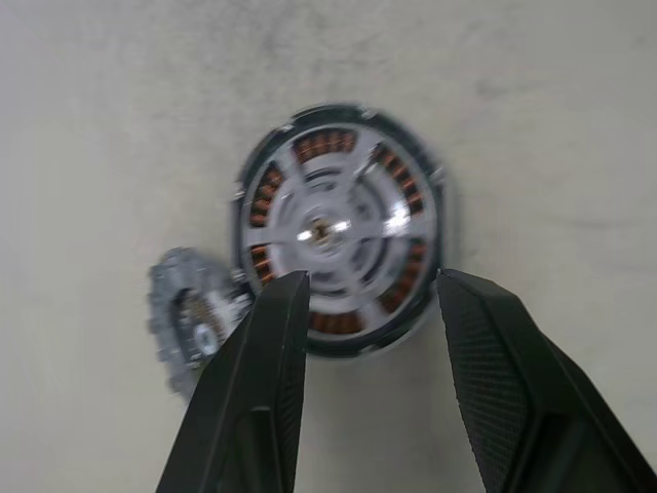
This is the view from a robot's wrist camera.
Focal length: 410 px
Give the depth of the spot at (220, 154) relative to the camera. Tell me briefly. About 18.2 cm.
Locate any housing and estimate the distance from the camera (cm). (339, 227), 13.1 cm
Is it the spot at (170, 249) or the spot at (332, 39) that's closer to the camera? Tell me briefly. It's the spot at (332, 39).
